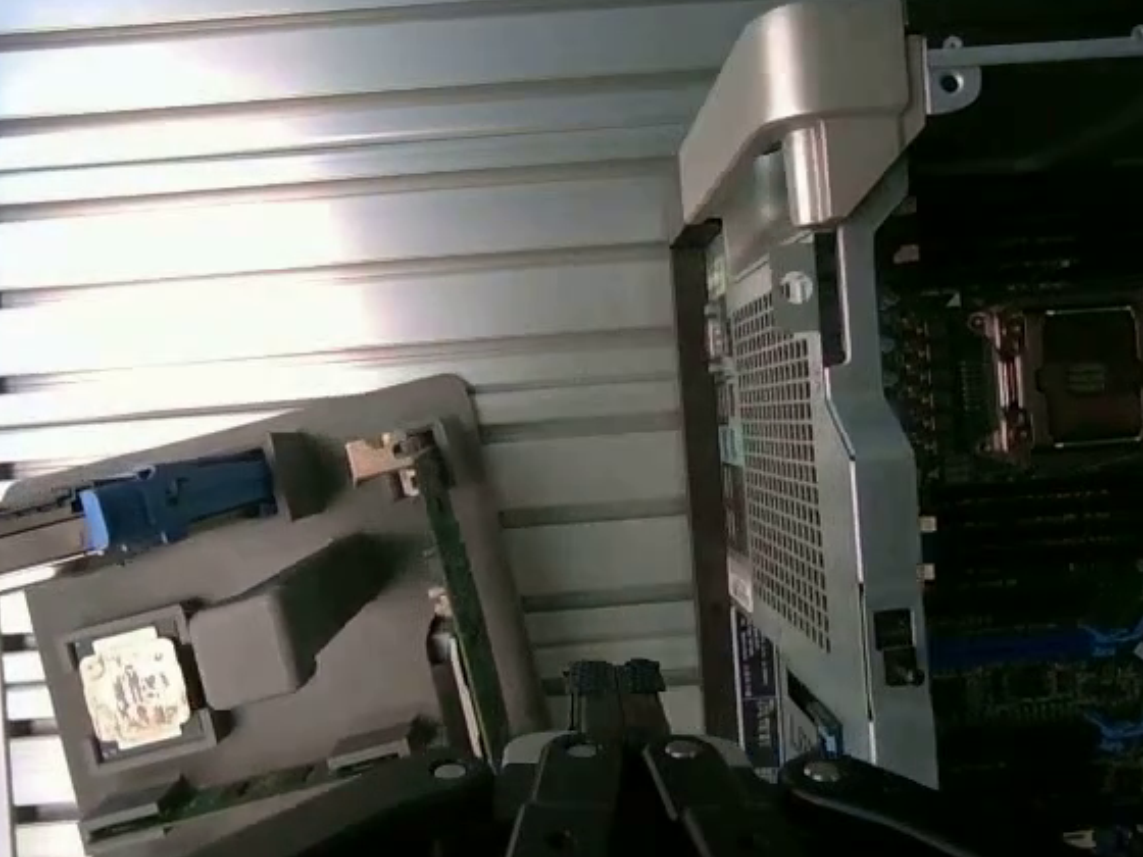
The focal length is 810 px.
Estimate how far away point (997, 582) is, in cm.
35.4
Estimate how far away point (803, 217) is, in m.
0.22
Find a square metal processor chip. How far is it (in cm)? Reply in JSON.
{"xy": [133, 680], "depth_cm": 34.7}
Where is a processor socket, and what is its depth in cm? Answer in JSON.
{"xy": [1090, 370], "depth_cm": 35.4}
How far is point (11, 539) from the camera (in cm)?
21.5
